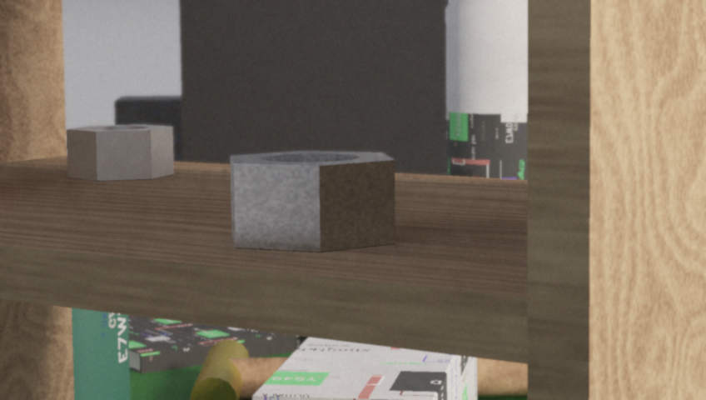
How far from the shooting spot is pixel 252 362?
974 mm

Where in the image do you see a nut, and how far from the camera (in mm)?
(120, 152), 560 mm

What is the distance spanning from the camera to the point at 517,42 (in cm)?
120.4

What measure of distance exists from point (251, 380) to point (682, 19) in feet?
2.15

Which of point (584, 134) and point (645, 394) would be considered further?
point (645, 394)

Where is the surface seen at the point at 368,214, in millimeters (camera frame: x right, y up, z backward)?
(4, -3, -390)

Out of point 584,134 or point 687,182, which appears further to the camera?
point 687,182

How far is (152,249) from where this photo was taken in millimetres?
392

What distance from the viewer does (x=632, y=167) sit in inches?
12.79

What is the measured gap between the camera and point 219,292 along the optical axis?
36.4 centimetres

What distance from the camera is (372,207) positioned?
1.282 feet

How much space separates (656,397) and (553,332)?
0.04 meters

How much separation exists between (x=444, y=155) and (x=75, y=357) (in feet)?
8.30

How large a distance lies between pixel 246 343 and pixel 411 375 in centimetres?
40.3

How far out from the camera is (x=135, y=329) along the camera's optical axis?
1.14 meters

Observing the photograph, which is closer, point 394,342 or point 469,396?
point 394,342

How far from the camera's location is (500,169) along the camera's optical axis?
1215mm

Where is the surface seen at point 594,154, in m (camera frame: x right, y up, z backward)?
(0.046, 0.009, -0.311)
